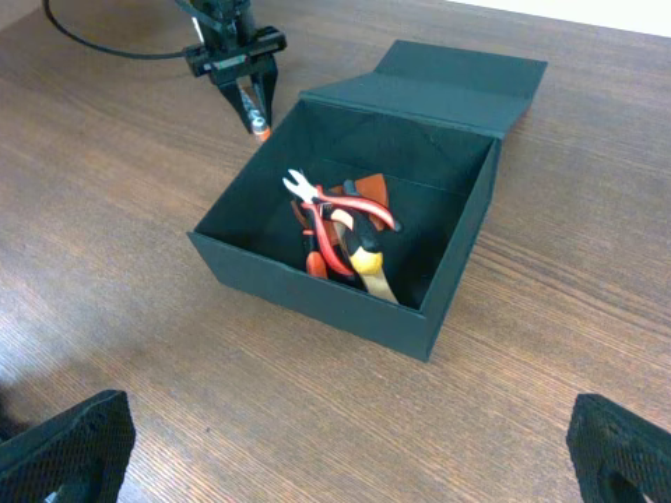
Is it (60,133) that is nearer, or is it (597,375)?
(597,375)

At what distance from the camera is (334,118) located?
445mm

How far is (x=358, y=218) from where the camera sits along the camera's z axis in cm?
37.2

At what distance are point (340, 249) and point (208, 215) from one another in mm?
115

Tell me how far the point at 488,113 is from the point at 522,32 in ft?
0.823

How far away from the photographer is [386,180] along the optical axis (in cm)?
47.3

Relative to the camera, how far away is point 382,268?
1.347 ft

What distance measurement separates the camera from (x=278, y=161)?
0.442 metres

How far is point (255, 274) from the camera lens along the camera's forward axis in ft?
1.219

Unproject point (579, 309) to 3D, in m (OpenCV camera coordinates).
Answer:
(0.199, 0.047, 0.363)

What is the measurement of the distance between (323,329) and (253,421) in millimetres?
91

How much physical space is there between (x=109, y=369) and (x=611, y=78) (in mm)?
616

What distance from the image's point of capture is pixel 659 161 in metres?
0.438

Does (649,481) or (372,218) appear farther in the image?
(372,218)

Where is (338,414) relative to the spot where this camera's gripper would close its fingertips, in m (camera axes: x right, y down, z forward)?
(0.000, 0.089, 0.250)

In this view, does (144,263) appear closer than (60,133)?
Yes

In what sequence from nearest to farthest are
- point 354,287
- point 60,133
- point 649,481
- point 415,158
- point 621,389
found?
point 649,481
point 621,389
point 354,287
point 415,158
point 60,133

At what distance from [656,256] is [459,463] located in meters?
0.247

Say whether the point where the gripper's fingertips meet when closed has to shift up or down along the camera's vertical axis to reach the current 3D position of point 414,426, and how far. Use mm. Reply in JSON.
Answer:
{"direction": "down", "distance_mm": 94}

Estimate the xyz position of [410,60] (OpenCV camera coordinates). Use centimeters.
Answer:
(9.9, -25.2, 59.3)

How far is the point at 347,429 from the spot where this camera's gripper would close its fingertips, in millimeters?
261

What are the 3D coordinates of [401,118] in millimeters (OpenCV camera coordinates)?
(60, -121, 407)

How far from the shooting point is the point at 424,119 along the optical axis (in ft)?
1.309

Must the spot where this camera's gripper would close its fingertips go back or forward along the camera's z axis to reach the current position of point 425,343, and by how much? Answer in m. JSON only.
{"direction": "forward", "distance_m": 0.232}

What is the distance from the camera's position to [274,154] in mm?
432

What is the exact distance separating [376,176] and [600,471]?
403mm

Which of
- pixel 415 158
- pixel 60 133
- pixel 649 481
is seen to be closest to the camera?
pixel 649 481
